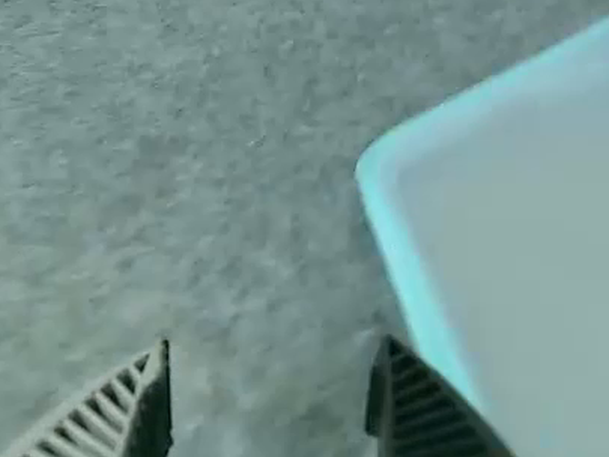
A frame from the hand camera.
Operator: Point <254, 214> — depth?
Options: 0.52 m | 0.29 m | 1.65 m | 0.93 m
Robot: 0.29 m
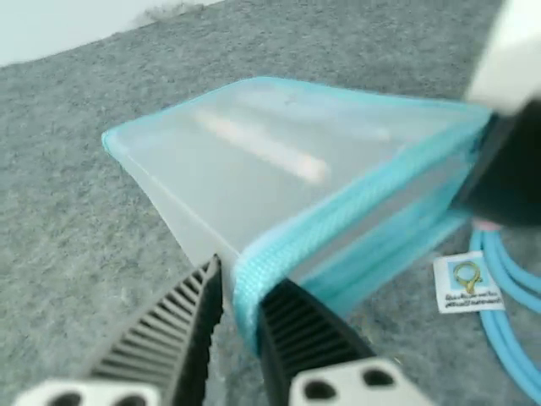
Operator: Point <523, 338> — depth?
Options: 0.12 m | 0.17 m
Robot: 0.17 m
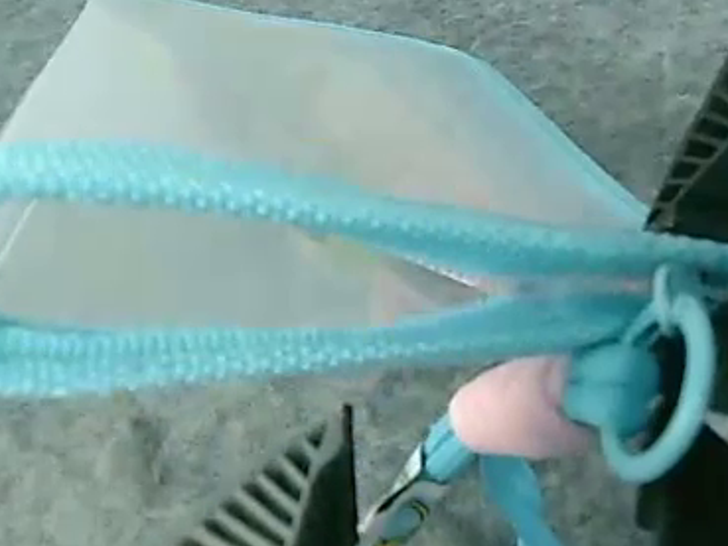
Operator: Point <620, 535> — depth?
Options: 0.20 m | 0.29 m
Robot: 0.20 m
